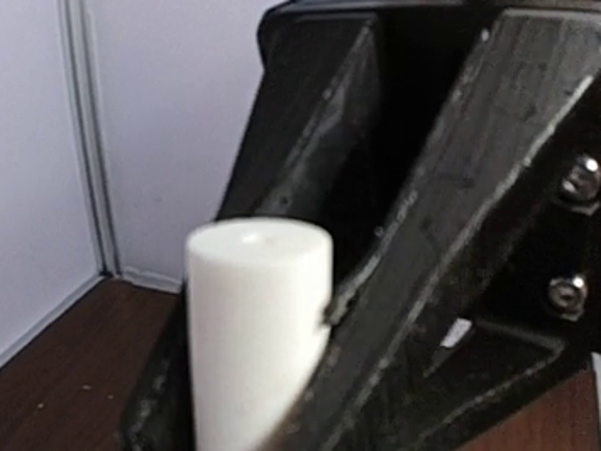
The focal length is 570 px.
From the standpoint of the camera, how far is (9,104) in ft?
2.142

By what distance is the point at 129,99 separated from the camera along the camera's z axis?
767mm

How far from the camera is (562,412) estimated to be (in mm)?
571

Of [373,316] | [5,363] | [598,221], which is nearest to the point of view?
[373,316]

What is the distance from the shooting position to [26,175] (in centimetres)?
69.5

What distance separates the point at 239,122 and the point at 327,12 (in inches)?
24.90

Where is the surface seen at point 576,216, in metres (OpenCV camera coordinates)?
(0.043, -0.002, 0.082)

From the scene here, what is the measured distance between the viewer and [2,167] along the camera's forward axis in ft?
2.141

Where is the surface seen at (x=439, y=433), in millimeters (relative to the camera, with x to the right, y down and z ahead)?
(20, 29, 76)

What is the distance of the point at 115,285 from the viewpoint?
812 millimetres

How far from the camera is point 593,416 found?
56.3cm

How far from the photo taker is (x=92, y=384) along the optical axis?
61.6cm

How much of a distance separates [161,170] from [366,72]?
73.2cm

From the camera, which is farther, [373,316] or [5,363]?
[5,363]

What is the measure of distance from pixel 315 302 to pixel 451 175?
24mm

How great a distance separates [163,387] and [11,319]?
2.394 feet

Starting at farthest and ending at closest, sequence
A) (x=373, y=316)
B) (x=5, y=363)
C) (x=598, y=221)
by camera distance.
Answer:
(x=5, y=363) > (x=598, y=221) > (x=373, y=316)

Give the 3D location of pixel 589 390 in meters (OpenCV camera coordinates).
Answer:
(0.348, 0.190, 0.602)

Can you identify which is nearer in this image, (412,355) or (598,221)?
(412,355)

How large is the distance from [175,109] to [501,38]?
2.332 feet

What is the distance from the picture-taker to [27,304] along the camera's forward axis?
28.12 inches

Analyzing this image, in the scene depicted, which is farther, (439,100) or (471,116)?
(439,100)

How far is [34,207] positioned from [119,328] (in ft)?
0.664
